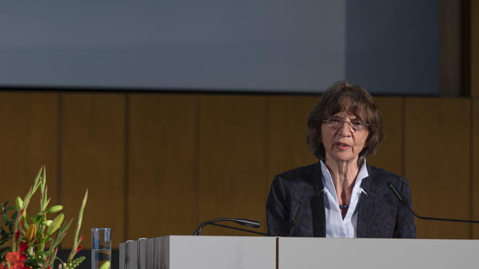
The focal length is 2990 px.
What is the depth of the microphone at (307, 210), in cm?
758.6
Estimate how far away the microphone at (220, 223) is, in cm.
743.9
